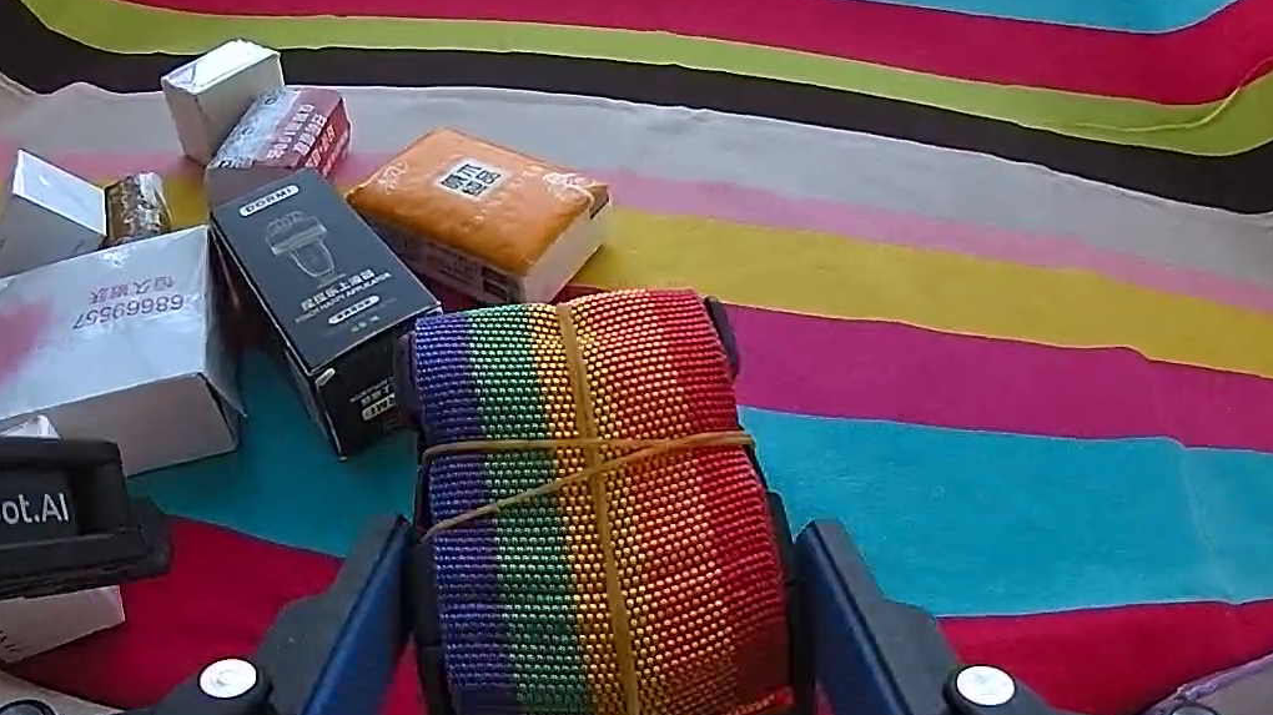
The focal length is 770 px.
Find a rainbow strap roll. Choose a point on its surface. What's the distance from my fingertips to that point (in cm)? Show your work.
Where the fingertips would meet: at (606, 543), depth: about 12.9 cm
Rainbow strap roll: at (599, 544), depth: about 10.4 cm
Forward = object depth - fingertip depth = 10.4 - 12.9 = -2.5 cm
Right of the fingertips: about -0.1 cm
Down from the fingertips: about -0.7 cm
Distance = sqrt(forward^2 + right^2 + down^2) = sqrt((-2.5)^2 + (-0.1)^2 + (-0.7)^2) = 2.6 cm
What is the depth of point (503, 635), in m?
0.098
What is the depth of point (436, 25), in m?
0.394
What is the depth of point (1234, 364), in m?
0.242
